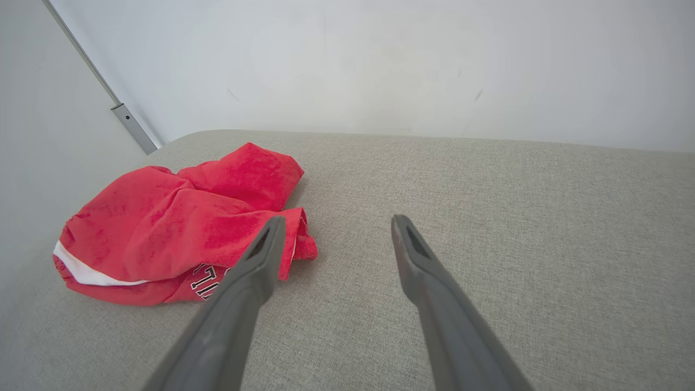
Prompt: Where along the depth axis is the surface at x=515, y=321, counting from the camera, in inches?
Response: The depth is 6.1 in.

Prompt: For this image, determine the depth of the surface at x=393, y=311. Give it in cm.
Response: It's about 17.4 cm away.

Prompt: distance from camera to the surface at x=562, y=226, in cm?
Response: Maybe 19.8 cm.

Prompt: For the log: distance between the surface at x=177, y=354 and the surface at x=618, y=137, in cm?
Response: roughly 54.2 cm

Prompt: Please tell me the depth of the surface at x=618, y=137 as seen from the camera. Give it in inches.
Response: The camera is 14.4 in from the surface at x=618, y=137.

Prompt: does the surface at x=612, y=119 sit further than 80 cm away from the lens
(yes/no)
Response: no

